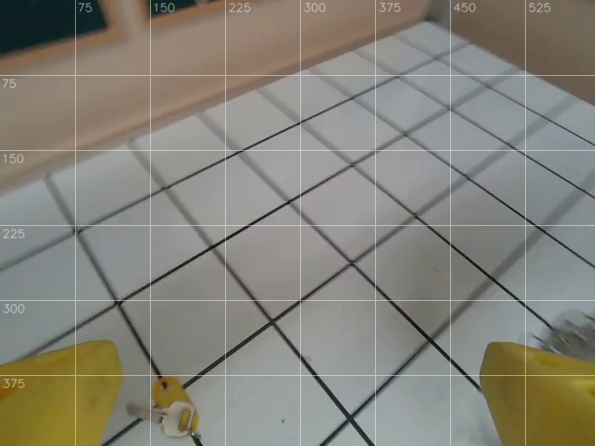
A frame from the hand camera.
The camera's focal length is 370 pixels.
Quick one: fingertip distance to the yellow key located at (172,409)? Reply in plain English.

Measured at the fingertips, my distance to the yellow key located at (172,409) is 235 mm.

